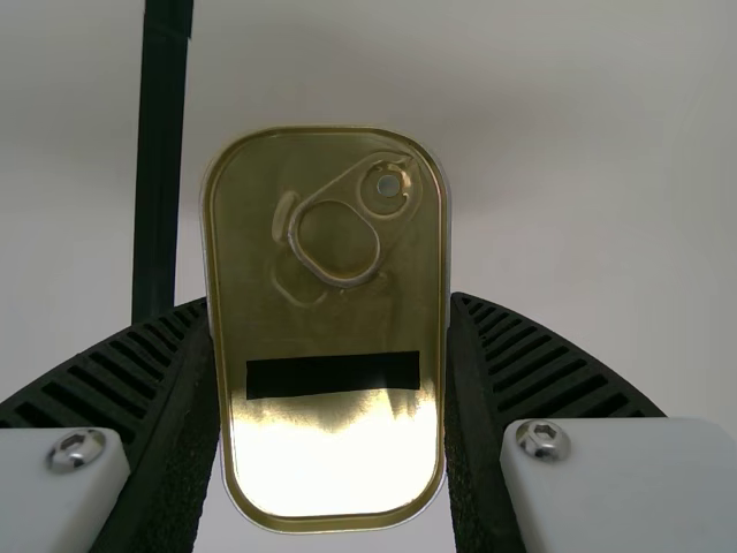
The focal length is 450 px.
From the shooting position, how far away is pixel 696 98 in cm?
19.6

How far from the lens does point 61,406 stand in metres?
0.07

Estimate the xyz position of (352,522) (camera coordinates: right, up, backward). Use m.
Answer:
(-0.004, -0.058, -0.106)

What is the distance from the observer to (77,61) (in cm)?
18.6

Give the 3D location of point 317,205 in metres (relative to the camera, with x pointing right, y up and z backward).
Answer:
(-0.012, 0.016, -0.101)

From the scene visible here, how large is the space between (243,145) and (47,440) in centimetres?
6.5

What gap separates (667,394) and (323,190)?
200 mm

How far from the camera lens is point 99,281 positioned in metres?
0.20

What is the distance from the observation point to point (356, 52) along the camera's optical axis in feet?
0.62

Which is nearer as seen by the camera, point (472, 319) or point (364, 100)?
point (472, 319)

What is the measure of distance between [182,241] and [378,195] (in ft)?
0.41

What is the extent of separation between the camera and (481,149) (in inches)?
7.68

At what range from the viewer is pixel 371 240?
0.10m

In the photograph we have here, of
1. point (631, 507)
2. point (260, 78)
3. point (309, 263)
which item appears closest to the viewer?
point (631, 507)

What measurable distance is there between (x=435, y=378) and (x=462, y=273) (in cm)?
10.1

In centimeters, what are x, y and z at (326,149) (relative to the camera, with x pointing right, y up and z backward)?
(-1.0, 2.8, -10.0)

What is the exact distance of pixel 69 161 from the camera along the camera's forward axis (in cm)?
19.0

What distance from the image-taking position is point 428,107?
0.19 meters

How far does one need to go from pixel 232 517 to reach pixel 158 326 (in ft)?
0.49

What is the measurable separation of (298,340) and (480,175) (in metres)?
0.13

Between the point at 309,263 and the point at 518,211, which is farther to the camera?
the point at 518,211

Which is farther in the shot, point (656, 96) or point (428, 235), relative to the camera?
point (656, 96)

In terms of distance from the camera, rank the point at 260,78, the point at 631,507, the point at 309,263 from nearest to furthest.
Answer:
the point at 631,507, the point at 309,263, the point at 260,78
